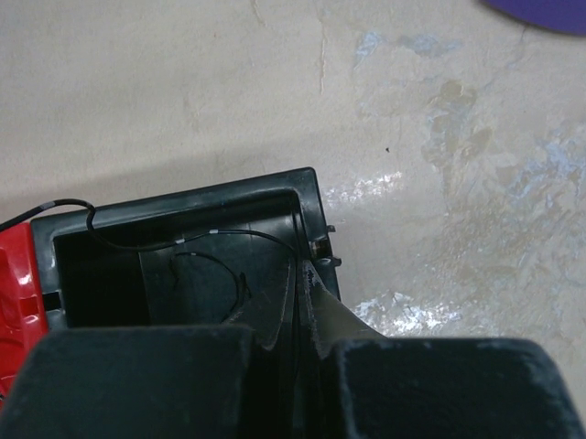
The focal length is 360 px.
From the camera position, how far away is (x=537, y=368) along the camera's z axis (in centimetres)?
3.2

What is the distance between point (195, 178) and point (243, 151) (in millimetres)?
35

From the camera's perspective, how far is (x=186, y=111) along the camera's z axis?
0.229 metres

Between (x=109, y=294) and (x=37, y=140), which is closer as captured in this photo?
(x=109, y=294)

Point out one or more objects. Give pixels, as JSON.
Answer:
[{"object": "black wire", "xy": [183, 240]}]

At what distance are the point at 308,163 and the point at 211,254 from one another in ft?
0.274

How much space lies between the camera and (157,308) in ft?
0.710

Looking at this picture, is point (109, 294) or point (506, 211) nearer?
point (109, 294)

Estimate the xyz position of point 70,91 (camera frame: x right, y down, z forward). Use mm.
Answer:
(-147, -85, 227)

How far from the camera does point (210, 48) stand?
0.231m

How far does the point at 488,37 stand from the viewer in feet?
0.778

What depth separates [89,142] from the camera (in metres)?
0.226

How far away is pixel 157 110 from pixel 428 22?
0.186 meters

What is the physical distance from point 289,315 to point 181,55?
20.7 cm

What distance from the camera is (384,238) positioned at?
230mm

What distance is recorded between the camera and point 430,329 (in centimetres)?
22.9

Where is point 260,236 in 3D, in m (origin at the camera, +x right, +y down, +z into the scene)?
(-0.024, 0.007, 0.221)

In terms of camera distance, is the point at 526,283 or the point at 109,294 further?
the point at 526,283
